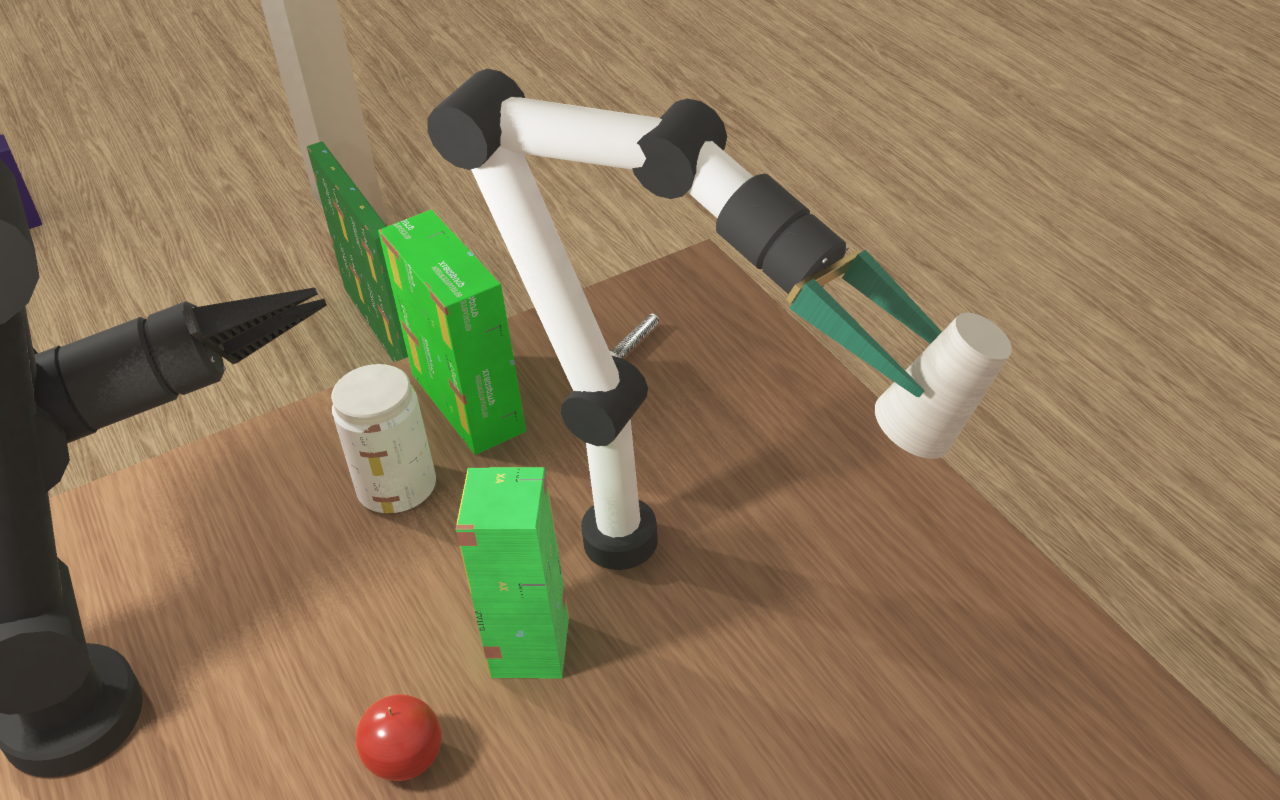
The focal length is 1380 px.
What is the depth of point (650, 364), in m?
1.61
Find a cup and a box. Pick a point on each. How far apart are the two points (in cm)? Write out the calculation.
Cup: pixel (945, 386), depth ~ 102.7 cm
Box: pixel (514, 571), depth ~ 118.9 cm
Gap in the image plane ~ 37.1 cm
Depth gap = 118.9 - 102.7 = 16.2 cm
Total distance = sqrt(gap in the image plane**2 + depth gap**2) = sqrt(37.1**2 + 16.2**2) = 40.5 cm
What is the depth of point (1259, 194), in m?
3.14
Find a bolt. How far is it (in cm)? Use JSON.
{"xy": [635, 336], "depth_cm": 162.2}
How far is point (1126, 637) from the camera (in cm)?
128.4
